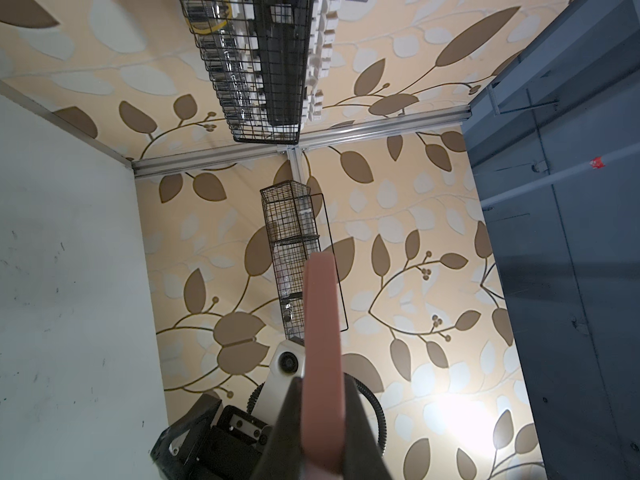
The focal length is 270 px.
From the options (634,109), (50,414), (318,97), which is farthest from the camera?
(634,109)

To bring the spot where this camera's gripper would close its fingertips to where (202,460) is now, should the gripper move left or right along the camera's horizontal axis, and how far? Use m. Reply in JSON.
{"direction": "left", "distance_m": 0.115}

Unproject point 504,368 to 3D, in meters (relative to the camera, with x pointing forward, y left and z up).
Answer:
(0.737, -0.511, -0.333)

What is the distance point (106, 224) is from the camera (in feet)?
1.757

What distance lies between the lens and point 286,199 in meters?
0.722

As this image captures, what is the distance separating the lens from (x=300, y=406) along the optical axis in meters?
0.077

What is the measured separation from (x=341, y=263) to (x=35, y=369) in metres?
0.590

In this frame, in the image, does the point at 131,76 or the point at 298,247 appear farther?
the point at 298,247

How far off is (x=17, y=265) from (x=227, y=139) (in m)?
0.462

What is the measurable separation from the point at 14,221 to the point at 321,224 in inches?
22.34

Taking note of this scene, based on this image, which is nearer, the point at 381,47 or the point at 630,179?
the point at 381,47

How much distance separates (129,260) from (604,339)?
137.73 inches

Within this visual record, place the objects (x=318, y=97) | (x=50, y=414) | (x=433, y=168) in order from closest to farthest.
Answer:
(x=318, y=97) < (x=50, y=414) < (x=433, y=168)

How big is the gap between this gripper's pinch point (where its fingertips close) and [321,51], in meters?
0.260

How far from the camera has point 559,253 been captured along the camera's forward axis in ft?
8.474

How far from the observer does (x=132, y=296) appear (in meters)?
0.575

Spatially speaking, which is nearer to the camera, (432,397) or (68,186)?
(68,186)

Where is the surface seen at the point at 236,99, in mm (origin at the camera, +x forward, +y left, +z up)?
(286, 89, 140)

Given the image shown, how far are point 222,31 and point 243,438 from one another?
352 mm

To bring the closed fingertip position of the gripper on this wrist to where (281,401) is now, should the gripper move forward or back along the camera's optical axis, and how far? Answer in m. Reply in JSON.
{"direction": "forward", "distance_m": 0.198}

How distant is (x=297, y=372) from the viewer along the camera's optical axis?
29.5 centimetres

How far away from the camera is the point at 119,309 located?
0.527m

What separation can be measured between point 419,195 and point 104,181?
766 millimetres

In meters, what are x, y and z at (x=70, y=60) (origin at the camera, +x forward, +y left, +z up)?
(0.390, 0.360, 0.244)

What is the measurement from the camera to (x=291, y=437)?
0.066m

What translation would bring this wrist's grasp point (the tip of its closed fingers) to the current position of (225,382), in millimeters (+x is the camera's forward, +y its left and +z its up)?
(605, 245, -297)

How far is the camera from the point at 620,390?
2.279 metres
